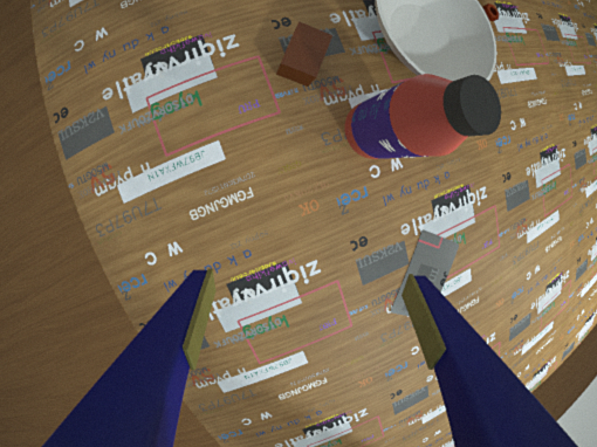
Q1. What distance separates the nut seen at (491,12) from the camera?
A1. about 9.2 inches

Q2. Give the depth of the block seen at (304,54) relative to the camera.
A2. about 7.6 inches

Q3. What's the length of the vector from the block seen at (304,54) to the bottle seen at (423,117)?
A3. about 4.1 inches

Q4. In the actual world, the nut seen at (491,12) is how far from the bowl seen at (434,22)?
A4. about 3.8 inches

